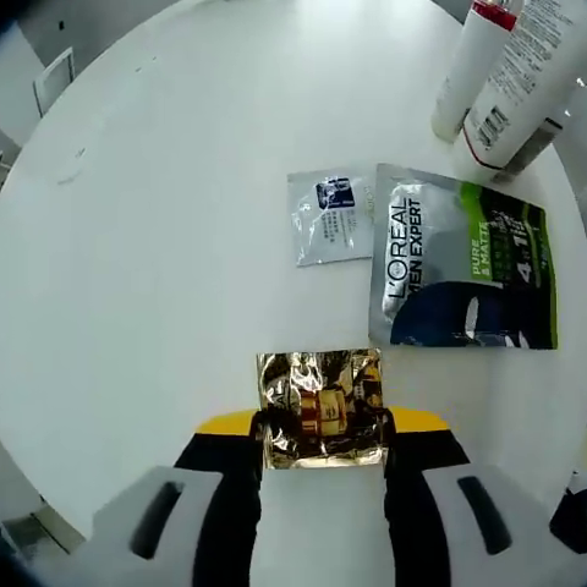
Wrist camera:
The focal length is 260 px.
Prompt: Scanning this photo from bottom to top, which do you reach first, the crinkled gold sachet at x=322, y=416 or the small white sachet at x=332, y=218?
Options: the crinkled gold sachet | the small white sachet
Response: the crinkled gold sachet

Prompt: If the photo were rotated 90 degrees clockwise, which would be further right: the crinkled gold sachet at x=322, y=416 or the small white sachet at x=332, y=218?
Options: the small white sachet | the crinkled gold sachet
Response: the small white sachet

